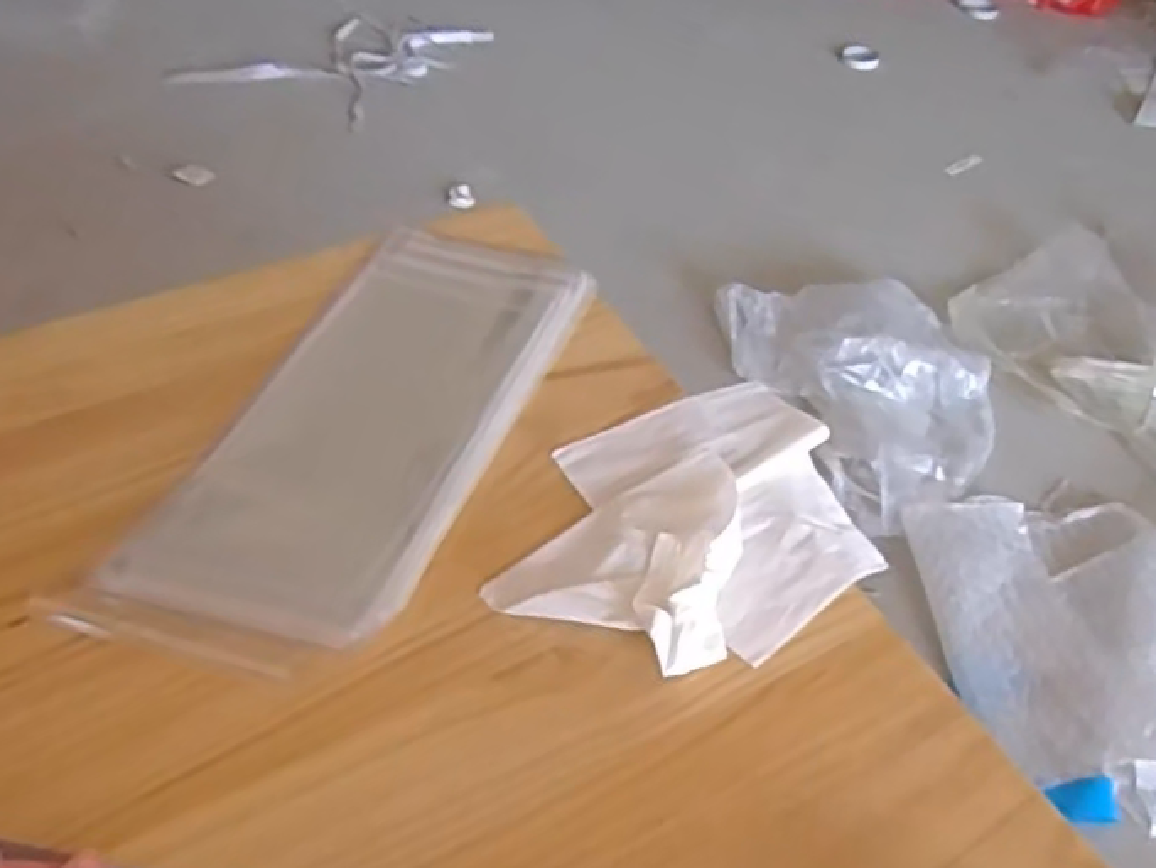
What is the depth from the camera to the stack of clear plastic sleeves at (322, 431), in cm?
65.1
